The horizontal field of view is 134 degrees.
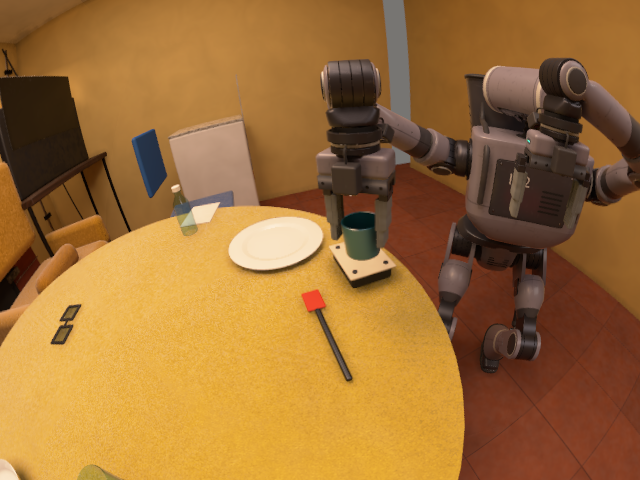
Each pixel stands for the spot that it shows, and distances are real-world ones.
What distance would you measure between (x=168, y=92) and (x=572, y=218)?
2885 mm

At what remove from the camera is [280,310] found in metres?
0.56

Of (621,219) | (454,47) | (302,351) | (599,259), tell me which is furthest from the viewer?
(454,47)

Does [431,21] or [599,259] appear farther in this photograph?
[431,21]

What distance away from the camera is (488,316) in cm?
128.6

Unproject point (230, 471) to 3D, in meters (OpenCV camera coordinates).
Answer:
(-0.129, 0.334, 0.279)

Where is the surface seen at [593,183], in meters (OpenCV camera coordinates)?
(0.741, -0.153, 0.463)

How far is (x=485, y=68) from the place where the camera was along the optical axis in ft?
5.78

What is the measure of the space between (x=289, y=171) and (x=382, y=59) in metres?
1.65

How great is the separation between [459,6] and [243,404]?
3.12 m

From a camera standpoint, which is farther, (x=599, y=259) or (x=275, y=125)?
(x=275, y=125)

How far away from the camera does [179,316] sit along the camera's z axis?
561 millimetres

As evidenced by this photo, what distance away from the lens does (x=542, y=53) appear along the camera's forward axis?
1.18 meters

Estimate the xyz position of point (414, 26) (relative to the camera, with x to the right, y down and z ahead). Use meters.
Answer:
(1.086, -2.454, 2.337)

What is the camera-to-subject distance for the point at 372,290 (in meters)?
0.59

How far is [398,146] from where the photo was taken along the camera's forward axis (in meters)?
0.62

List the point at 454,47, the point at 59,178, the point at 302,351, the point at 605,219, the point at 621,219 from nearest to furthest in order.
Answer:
1. the point at 302,351
2. the point at 621,219
3. the point at 605,219
4. the point at 59,178
5. the point at 454,47

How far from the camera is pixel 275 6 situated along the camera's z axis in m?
1.93

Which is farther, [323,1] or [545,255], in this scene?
[323,1]

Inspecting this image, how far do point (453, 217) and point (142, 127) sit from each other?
3.06 meters

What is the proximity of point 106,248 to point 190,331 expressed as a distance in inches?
28.49

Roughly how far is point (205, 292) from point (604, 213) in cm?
229.8

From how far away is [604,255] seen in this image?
1.17m
